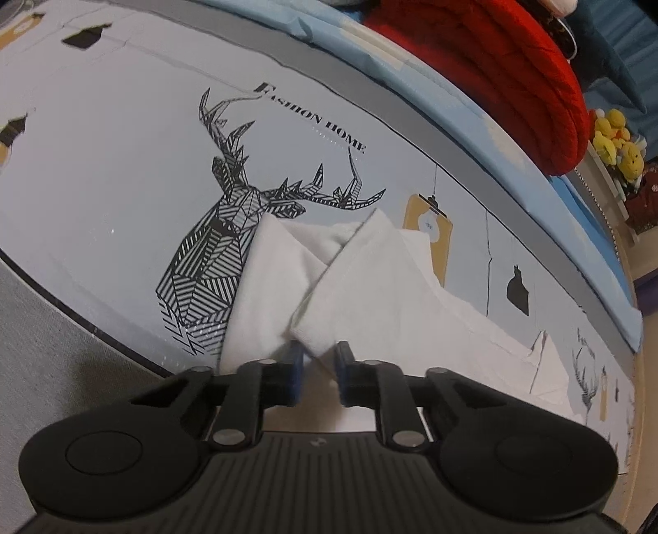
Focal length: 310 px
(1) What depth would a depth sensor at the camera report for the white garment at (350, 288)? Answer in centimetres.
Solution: 19.5 centimetres.
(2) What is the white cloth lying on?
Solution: The white cloth is lying on a white mat printed with deer and hanging lamps.
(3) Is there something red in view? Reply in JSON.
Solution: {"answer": "yes"}
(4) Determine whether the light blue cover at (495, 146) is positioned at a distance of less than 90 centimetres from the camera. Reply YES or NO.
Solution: YES.
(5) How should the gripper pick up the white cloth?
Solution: Pinch a raised fold or edge of the cloth gently between the jaws, then lift slowly so the mat beneath isn't caught.
